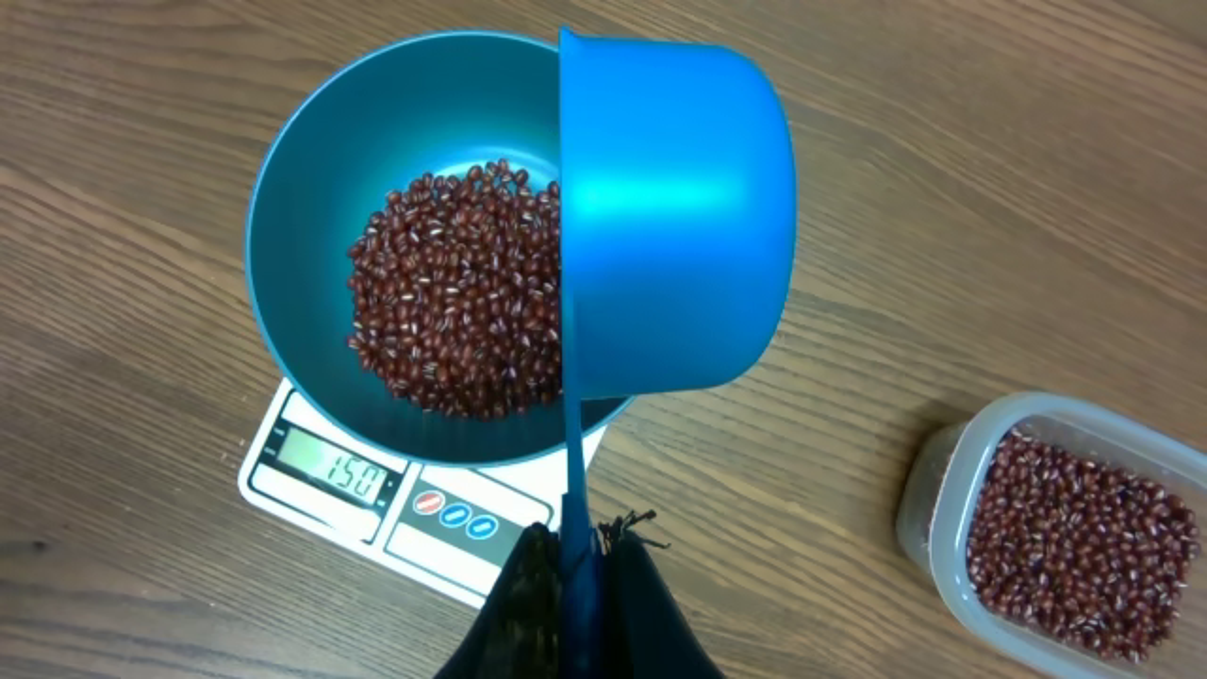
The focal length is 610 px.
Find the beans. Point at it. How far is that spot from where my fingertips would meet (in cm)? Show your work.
Where the fingertips would meet: at (597, 561), depth ≈ 9.5 cm
Beans: at (453, 283), depth ≈ 26.6 cm
Ahead = object depth − fingertip depth = 26.6 − 9.5 = 17.1 cm
Right of the fingertips ≈ -6.3 cm
Down from the fingertips ≈ -5.8 cm
Distance = √(ahead² + right² + down²) = √(17.1² + (-6.3)² + (-5.8)²) = 19.1 cm
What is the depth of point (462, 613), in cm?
31.3
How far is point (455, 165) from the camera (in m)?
0.294
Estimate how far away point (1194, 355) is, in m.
0.365
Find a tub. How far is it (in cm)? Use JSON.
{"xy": [1057, 519], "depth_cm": 31.4}
